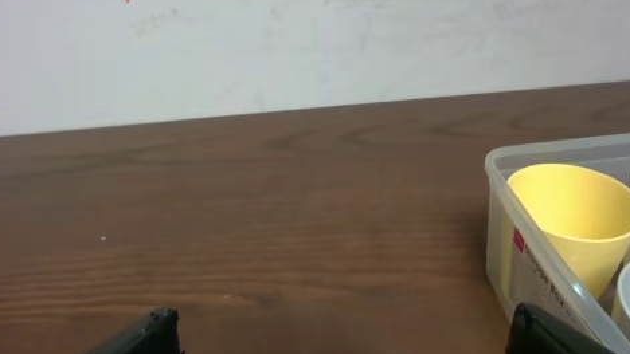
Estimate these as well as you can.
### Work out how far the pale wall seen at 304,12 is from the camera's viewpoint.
Roughly 534 millimeters from the viewpoint.

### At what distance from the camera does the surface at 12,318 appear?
The depth is 330 millimeters.

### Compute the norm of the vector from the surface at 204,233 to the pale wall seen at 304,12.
Around 300 millimeters, point to point.

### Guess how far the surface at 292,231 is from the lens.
387 millimeters from the camera.

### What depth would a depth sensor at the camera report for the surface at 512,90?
598 millimeters.

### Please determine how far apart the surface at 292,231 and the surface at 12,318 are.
218 millimeters

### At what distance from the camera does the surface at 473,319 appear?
That's 290 millimeters.

